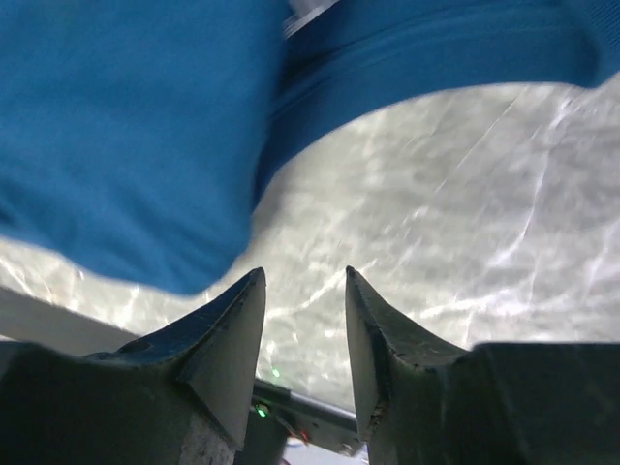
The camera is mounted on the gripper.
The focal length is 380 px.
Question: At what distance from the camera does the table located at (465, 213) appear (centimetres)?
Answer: 16.8 cm

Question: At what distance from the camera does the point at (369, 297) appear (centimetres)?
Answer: 11.0 cm

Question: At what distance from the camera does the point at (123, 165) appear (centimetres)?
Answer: 16.8 cm

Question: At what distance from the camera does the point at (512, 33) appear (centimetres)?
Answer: 11.6 cm

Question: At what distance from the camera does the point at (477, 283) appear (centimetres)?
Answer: 19.4 cm

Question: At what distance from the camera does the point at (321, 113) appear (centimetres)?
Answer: 15.3 cm

